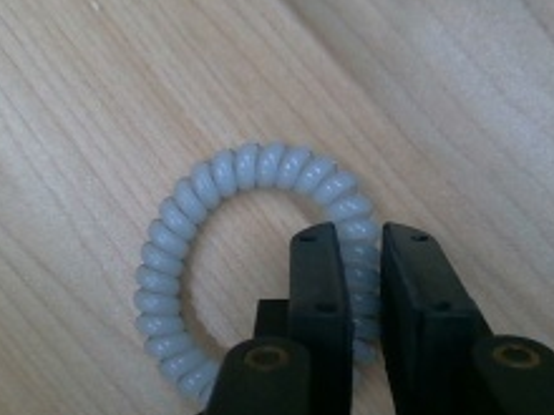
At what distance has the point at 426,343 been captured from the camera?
7.1 centimetres

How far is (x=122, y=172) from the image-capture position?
117mm

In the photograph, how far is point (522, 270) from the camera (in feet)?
0.362

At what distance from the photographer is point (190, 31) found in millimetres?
117

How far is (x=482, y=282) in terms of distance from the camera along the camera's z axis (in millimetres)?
111

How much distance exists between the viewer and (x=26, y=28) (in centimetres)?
11.9

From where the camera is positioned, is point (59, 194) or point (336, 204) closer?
point (336, 204)

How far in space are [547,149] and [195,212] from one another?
73mm

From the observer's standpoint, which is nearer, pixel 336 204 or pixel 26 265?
pixel 336 204

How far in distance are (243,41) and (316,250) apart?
0.052 m

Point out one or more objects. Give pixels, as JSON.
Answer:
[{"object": "pale grey-blue coiled hair tie", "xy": [157, 280]}]

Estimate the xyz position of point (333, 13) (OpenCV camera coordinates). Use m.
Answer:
(0.012, -0.040, 0.114)

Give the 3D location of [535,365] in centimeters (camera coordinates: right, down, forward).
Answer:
(3.2, 1.9, 6.4)

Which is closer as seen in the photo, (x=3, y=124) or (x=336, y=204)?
(x=336, y=204)

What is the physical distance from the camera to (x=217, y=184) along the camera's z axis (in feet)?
0.352

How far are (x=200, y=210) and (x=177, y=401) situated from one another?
38 millimetres

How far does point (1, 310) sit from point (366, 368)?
3.07 inches

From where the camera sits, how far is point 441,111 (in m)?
0.112
